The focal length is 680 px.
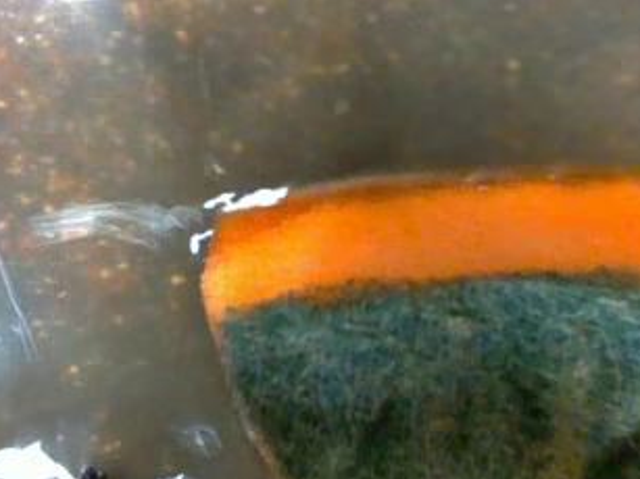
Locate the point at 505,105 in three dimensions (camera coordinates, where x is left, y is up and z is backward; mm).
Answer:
(-23, 16, -82)

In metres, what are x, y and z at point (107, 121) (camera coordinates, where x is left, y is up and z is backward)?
(0.024, 0.013, -0.080)

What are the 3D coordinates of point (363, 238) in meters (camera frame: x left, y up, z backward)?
(-0.005, 0.000, -0.072)

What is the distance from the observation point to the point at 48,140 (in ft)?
0.263

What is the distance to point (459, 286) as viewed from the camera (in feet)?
0.219

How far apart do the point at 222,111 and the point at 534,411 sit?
49 mm

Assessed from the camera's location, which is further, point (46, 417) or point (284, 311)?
point (46, 417)

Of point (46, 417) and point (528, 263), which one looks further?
point (46, 417)

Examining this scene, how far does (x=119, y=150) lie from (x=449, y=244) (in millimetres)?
40

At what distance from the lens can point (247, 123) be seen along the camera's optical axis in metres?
0.081

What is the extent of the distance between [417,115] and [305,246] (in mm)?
23

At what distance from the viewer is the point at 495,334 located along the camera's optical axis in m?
0.068

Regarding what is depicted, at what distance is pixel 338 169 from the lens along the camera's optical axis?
3.28 inches

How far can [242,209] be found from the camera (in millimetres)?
84

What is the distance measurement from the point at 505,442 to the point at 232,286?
3.4cm

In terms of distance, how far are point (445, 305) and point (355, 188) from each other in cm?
2.2

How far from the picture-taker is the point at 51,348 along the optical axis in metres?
0.087

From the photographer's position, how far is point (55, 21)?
7.7 centimetres

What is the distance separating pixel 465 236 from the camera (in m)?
0.071
